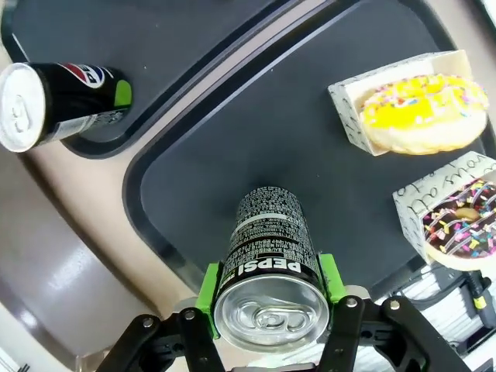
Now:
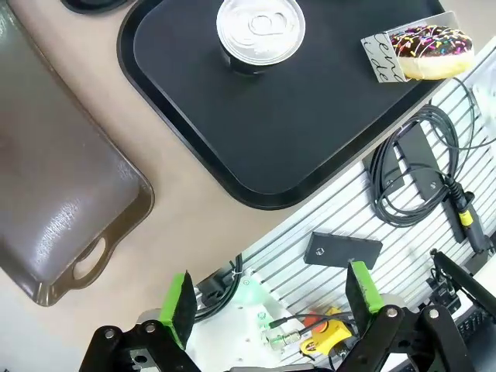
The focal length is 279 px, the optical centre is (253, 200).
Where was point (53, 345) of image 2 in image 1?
out of view
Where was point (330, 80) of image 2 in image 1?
[351, 239]
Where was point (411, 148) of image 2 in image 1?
hidden
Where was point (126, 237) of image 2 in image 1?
hidden
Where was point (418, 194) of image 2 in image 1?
[435, 284]
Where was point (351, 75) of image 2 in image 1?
[374, 232]
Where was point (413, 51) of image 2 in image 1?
[443, 245]
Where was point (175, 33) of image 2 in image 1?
[184, 190]
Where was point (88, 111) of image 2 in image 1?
[105, 250]
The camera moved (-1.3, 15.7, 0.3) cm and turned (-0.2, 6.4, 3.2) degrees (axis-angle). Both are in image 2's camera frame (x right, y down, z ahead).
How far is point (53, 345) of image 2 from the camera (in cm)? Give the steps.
Same point in image 1: out of view, so can't triangulate
Depth by eye ≈ 37.8 cm
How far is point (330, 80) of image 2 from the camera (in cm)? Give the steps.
Same point in image 1: (351, 239)
Lens distortion: too large to triangulate
Depth by eye ≈ 26.5 cm
